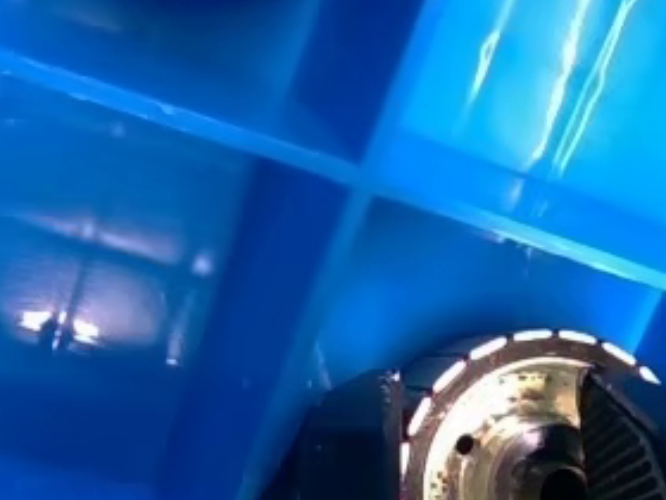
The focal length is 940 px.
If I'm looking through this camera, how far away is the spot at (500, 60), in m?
about 0.118 metres
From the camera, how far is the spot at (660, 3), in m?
about 0.120 metres
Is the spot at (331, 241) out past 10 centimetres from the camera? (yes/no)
no
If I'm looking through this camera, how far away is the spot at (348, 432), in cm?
about 8.6 centimetres
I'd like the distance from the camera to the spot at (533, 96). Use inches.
about 4.7 inches
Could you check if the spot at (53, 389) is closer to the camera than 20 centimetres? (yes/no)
yes
